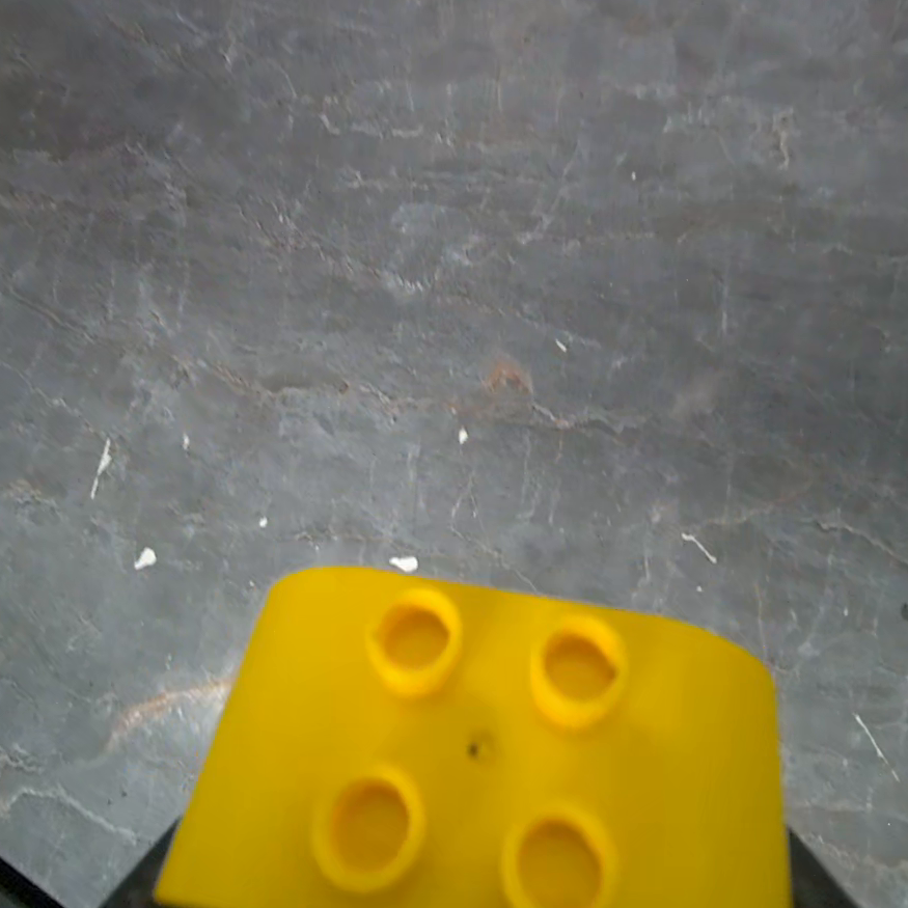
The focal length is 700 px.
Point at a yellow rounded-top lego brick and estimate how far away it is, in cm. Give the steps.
Position in the image: (487, 793)
Endpoints: (223, 714), (785, 853)
Size in pixels = sqrt((785 - 223)^2 + (853 - 714)^2) = 579 px
Actual size: about 5.7 cm
Depth = focal length * actual size / size in pixels = 700 * 5.7 / 579 = 6.9 cm
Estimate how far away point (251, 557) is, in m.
0.295
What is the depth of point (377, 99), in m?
0.307
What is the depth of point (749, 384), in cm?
26.9
